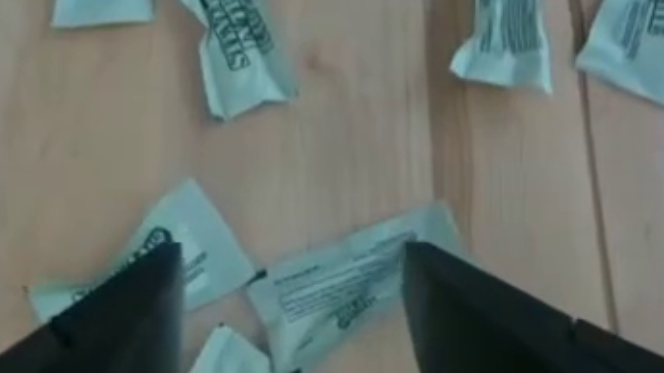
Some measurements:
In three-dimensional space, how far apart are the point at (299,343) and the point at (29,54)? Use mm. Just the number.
129
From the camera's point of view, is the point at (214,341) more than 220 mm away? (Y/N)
N.
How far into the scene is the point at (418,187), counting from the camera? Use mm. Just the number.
185
